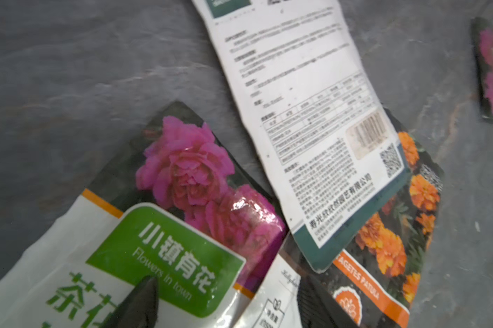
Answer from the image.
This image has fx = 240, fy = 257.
tool tip to the pink-rose packet at (184, 174), in tool frame Left: 0.8 inches, up: 1.2 inches, forward: 1.1 inches
